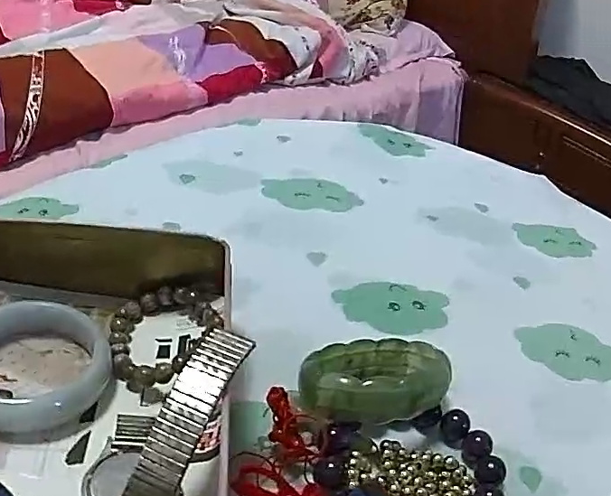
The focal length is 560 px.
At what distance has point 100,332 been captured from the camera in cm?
23.1

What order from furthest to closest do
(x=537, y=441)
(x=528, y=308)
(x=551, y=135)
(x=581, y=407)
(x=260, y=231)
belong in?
(x=551, y=135) → (x=260, y=231) → (x=528, y=308) → (x=581, y=407) → (x=537, y=441)

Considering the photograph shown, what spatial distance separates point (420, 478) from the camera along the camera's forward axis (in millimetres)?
192

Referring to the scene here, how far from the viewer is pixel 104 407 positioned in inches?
8.34

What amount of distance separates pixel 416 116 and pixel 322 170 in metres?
1.013

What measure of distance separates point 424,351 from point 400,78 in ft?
4.055

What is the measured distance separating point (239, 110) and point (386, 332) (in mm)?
808

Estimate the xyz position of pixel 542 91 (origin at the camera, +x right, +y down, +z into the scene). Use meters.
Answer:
(0.687, -0.457, 1.443)

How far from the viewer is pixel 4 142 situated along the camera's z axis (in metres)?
0.711

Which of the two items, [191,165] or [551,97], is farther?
[551,97]

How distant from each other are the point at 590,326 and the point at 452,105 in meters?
1.259

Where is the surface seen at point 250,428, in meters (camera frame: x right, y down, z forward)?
(-0.021, 0.074, 0.220)

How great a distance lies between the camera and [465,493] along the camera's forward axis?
0.645ft

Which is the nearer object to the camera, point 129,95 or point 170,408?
point 170,408

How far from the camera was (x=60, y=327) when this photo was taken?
238 millimetres

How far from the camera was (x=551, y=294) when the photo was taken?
335 mm

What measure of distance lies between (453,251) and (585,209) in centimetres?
17.7

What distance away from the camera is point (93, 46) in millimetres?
923

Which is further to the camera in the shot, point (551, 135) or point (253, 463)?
point (551, 135)

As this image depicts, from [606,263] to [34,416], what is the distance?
38.7 centimetres

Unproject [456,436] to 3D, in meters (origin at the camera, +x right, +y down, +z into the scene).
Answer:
(0.068, 0.077, 0.224)

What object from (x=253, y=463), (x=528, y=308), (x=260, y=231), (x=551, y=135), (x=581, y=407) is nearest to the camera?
(x=253, y=463)

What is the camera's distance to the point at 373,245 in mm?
352
